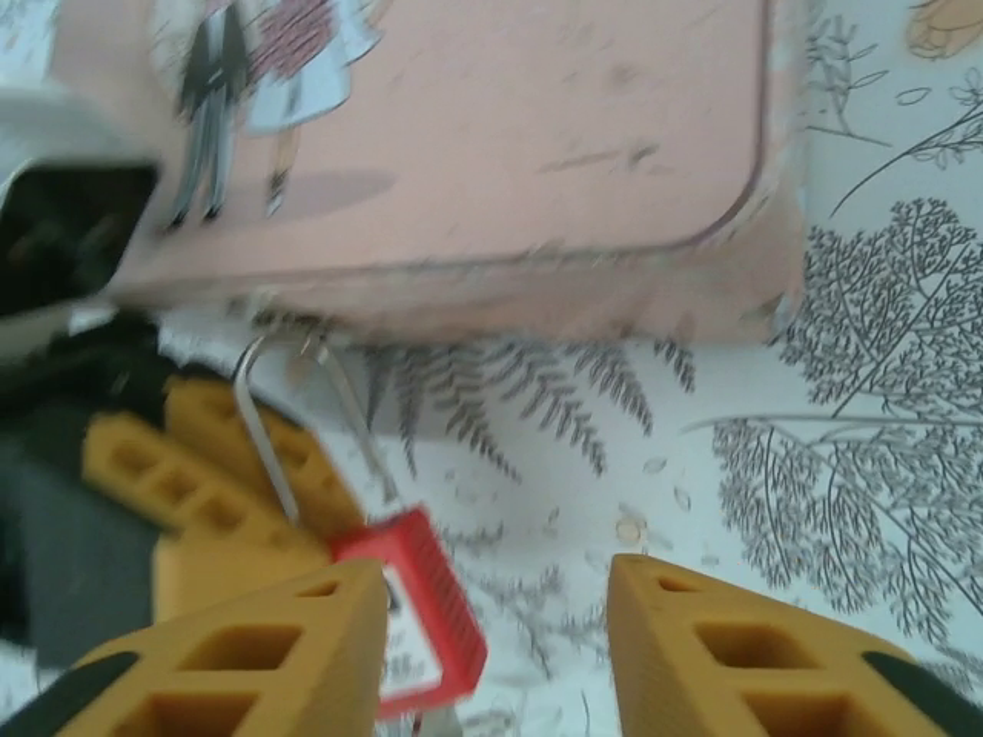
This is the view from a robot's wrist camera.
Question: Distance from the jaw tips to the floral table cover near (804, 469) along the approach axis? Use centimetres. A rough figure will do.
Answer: 6 cm

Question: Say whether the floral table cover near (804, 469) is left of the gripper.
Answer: Nope

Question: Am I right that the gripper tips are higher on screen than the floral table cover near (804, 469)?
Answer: Nope

